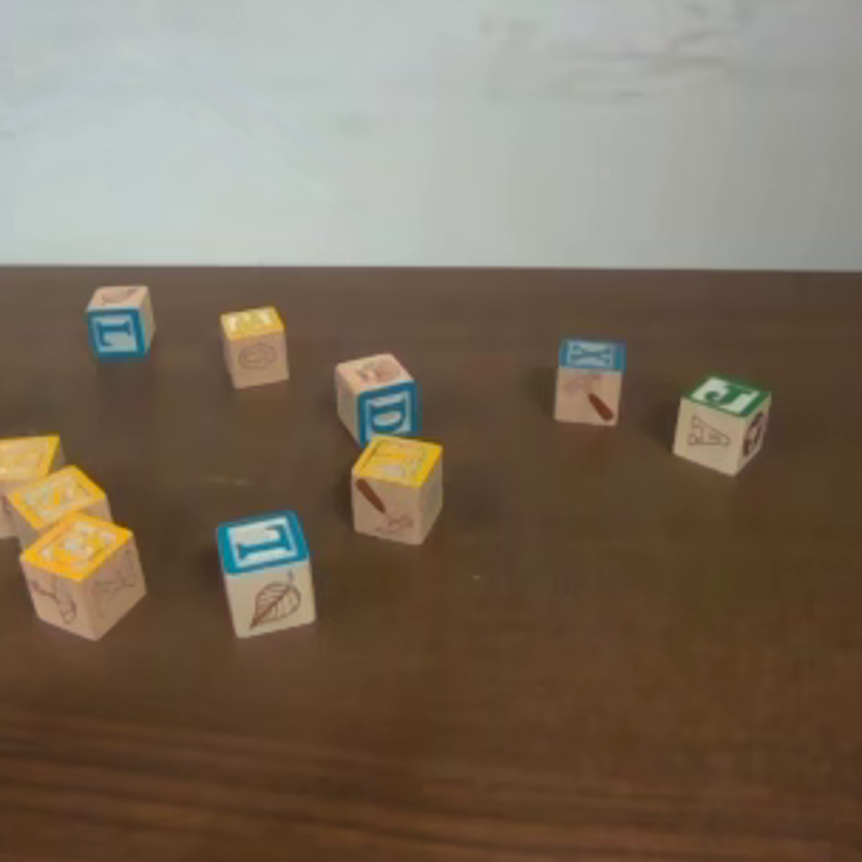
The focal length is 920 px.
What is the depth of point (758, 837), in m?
0.26
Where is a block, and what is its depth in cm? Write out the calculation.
Position in the image: (267, 568)
Endpoints: (256, 516), (277, 631)
Size in pixels = sqrt((277 - 256)^2 + (631 - 516)^2) = 117 px
Real size ≈ 4.2 cm
Depth = focal length * real size / size in pixels = 920 * 4.2 / 117 = 33.0 cm
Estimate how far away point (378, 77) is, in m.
0.58
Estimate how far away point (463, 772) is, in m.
0.28
